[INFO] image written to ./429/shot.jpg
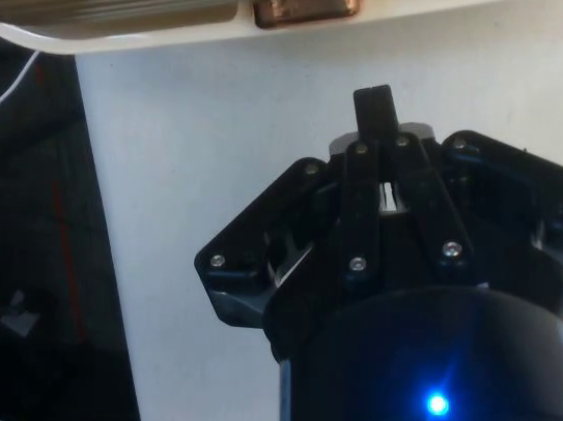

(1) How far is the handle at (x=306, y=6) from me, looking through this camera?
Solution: 23.8 centimetres
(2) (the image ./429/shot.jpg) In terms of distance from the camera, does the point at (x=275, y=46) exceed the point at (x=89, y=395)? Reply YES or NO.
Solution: NO
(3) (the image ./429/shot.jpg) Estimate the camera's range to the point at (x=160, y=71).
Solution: 43.0 centimetres
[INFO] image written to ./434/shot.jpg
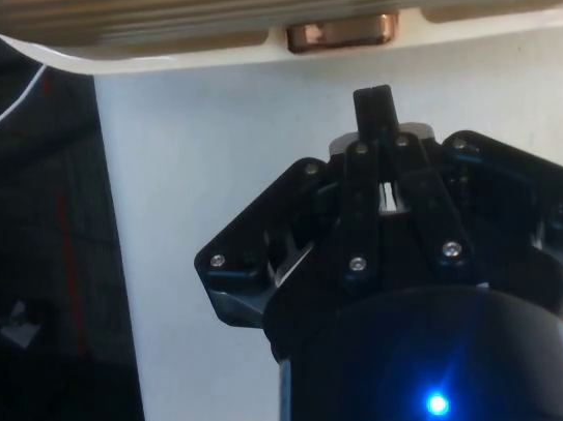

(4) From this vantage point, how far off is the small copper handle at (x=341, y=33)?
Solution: 23.8 centimetres
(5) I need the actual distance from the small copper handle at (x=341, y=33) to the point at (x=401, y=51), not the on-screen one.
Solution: 16.1 centimetres
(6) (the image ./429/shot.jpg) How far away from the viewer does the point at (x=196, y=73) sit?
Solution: 42.5 centimetres
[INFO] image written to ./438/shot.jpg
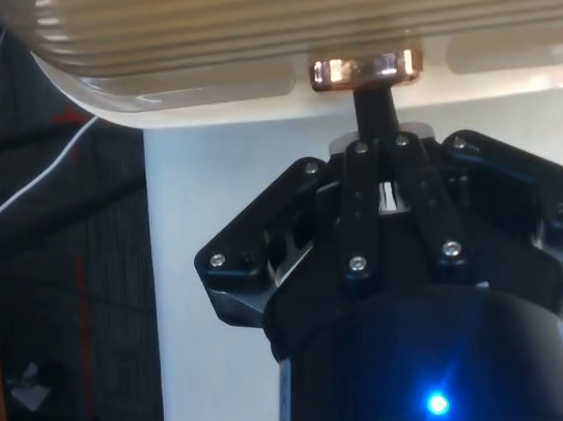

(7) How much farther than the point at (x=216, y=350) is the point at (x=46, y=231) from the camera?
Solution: 19.5 centimetres
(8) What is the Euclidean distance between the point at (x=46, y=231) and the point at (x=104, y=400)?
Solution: 103.4 centimetres
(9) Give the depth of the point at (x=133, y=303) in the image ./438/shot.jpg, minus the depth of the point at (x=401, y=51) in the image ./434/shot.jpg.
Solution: 113.3 centimetres
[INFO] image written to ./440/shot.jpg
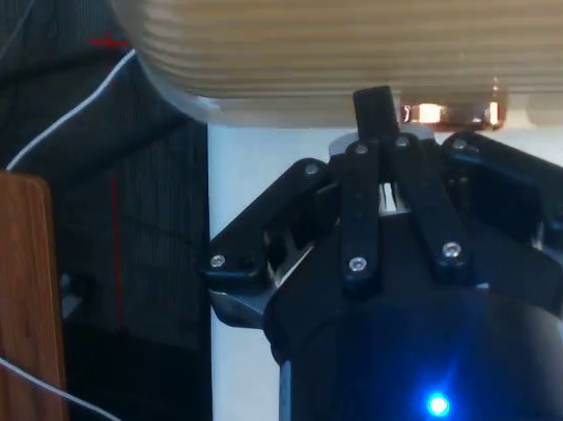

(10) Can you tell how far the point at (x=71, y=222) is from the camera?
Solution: 165.3 centimetres
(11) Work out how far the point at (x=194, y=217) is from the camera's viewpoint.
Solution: 153.6 centimetres
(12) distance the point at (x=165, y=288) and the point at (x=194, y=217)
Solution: 24.0 centimetres
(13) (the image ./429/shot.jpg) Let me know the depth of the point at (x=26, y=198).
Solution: 151.4 centimetres
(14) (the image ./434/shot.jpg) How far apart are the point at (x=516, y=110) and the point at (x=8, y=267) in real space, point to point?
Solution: 147.6 centimetres
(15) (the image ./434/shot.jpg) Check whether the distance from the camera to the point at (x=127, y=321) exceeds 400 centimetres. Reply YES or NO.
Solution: NO
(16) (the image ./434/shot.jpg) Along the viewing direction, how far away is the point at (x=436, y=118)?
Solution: 39.6 centimetres
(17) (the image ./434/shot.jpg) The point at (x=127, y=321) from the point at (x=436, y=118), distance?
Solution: 132.2 centimetres
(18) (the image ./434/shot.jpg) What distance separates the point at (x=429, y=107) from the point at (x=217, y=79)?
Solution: 13.9 centimetres
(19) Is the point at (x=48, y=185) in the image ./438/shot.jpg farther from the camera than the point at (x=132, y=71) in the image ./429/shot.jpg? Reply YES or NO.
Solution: YES
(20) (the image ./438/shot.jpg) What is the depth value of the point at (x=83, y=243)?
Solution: 150.2 centimetres
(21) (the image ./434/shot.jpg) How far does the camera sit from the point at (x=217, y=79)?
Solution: 41.9 centimetres
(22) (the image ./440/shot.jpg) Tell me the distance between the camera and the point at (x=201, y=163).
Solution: 146.8 centimetres
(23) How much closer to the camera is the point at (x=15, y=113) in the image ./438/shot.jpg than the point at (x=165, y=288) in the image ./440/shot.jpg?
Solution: 22.8 centimetres
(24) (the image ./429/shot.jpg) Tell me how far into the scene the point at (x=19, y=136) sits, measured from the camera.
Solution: 71.7 centimetres
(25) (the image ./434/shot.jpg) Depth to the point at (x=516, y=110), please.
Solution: 38.4 centimetres
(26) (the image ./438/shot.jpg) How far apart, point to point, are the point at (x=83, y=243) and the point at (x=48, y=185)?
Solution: 16.0 centimetres
